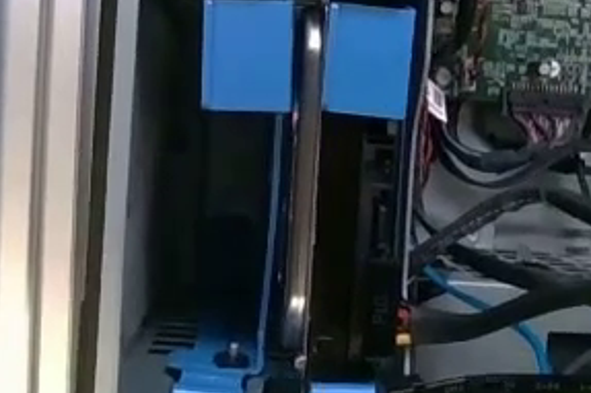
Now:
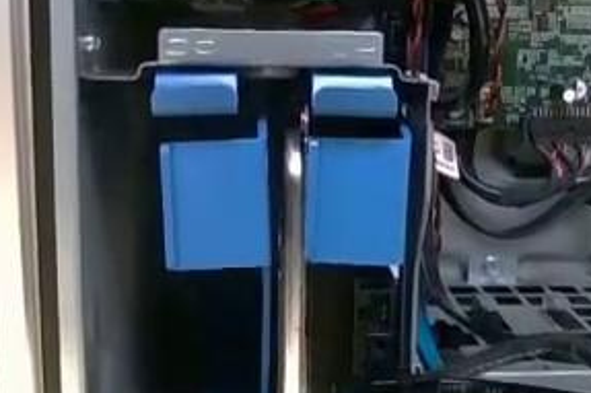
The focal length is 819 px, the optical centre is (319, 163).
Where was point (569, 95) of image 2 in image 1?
[544, 70]
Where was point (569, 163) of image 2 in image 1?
[544, 132]
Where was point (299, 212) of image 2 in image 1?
[317, 77]
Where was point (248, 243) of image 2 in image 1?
[272, 91]
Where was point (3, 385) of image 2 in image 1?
[3, 324]
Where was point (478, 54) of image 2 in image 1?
[467, 0]
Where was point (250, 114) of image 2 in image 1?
out of view
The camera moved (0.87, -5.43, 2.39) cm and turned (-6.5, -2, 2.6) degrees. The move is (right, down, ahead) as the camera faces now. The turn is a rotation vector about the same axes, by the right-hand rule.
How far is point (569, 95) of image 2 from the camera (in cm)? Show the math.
Same point in image 1: (544, 70)
Lens distortion: small
Without the rotation = (544, 70) rotated by (6.5, 2, -2.6) degrees = (573, -38)
Disparity in y = -38 − 95 = -133 px
Pixels from centre = -38 − 163 = -201 px
Depth = (focal length × move down − pixels from centre × move ahead) ÷ disparity = (819 × (-5.43) − (-201) × 2.39) ÷ (-133) = (-4447.17 − (-480.39)) ÷ (-133) = -3966.78 ÷ (-133) = 29.8 cm
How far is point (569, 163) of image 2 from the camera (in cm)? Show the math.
Same point in image 1: (544, 132)
Lens distortion: small
Without the rotation = (544, 132) rotated by (6.5, 2, -2.6) degrees = (574, 26)
Disparity in y = 26 − 163 = -137 px
Pixels from centre = 26 − 163 = -137 px
Depth = (focal length × move down − pixels from centre × move ahead) ÷ disparity = (819 × (-5.43) − (-137) × 2.39) ÷ (-137) = (-4447.17 − (-327.43)) ÷ (-137) = -4119.74 ÷ (-137) = 30.1 cm
